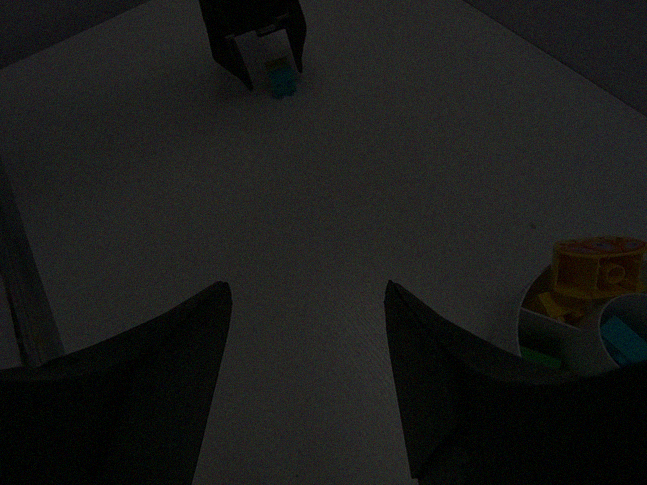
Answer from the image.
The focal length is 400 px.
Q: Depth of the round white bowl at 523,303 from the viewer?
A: Somewhere near 31.7 centimeters.
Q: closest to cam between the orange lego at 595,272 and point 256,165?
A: The orange lego at 595,272 is nearer the lens.
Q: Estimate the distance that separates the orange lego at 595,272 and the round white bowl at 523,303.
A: Around 6.4 centimeters, point to point.
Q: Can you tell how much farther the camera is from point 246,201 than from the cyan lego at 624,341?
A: Roughly 21.1 centimeters farther from the camera.
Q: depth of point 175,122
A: It's roughly 54.7 centimeters from the lens.
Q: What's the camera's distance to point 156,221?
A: 47.3 centimeters, roughly.
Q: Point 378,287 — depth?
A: It's 40.7 centimeters away.
